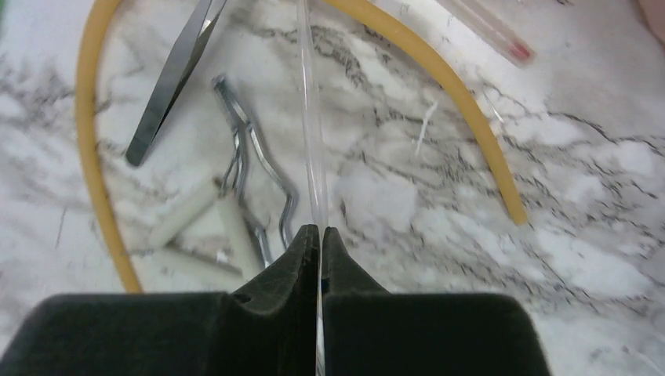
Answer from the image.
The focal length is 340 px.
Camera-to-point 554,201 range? 0.173 m
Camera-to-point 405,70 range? 0.156 m
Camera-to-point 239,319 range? 0.038 m
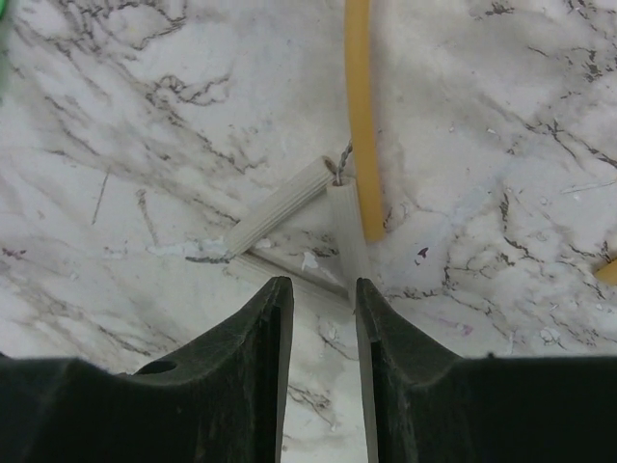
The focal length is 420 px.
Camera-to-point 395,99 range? 0.140 m
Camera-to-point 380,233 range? 0.158 m
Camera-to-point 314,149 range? 0.155 m
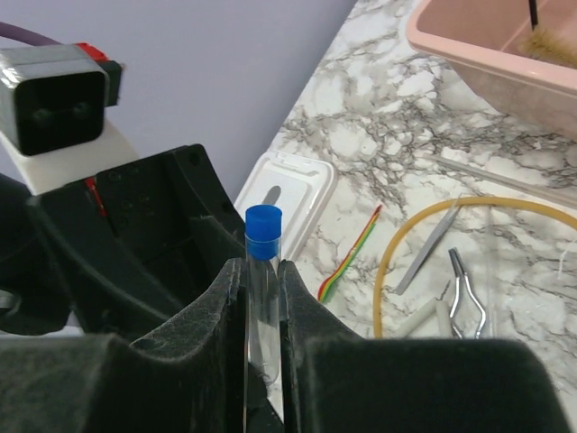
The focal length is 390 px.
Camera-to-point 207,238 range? 0.200 m
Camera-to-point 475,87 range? 0.391 m
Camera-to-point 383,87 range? 0.583 m
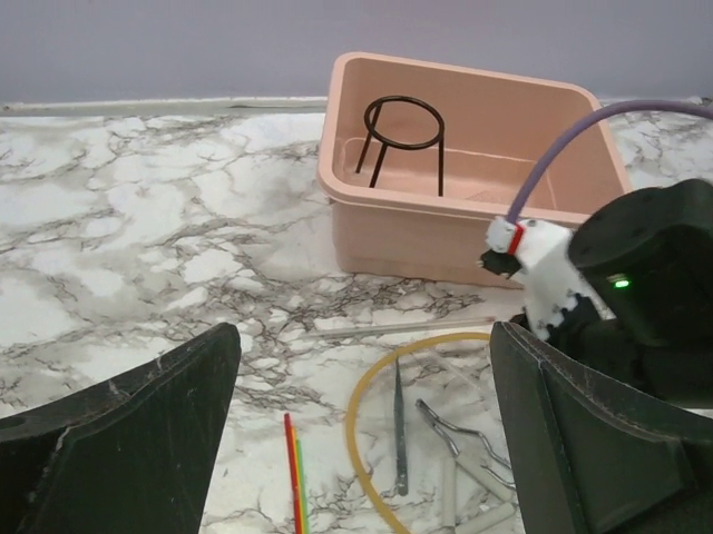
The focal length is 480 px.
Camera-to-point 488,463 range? 0.416 m
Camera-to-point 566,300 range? 0.296 m
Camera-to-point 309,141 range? 0.643 m
